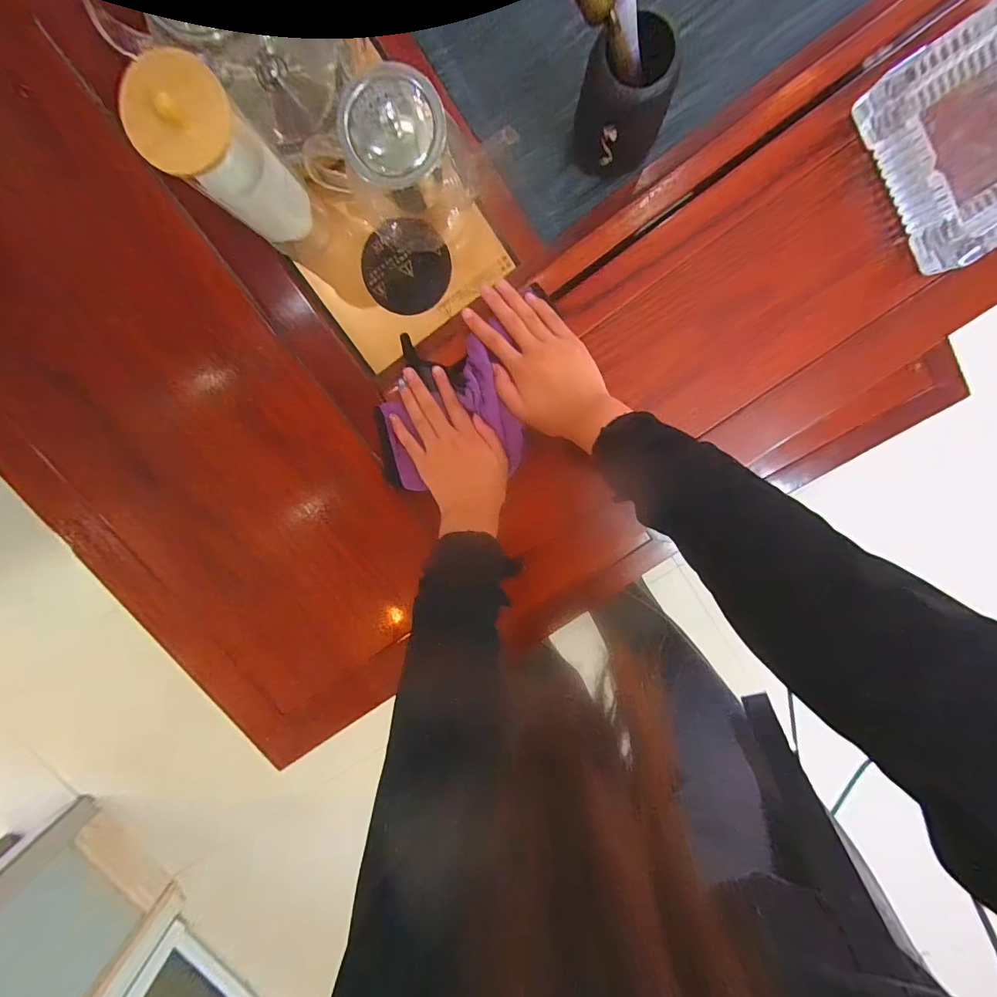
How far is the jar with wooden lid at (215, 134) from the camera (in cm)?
34.4
